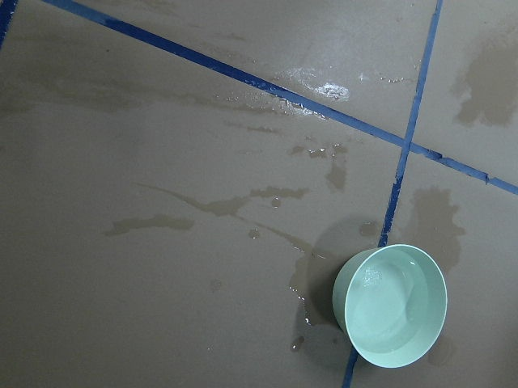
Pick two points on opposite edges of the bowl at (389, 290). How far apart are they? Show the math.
True size ≈ 11.7 cm
Edges: (379, 248), (403, 365)
Apparent size = √((403 − 379)² + (365 − 248)²) = 119 px
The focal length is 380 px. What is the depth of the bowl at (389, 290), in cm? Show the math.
Distance = focal length × true size ÷ apparent size = 380 × 11.7 ÷ 119 = 37.4 cm
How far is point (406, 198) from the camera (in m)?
0.421
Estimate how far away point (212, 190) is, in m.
0.350
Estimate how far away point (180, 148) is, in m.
0.341
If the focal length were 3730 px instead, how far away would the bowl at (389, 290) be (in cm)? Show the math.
Distance = focal length × true size ÷ apparent size = 3730 × 11.7 ÷ 119 = 366.7 cm
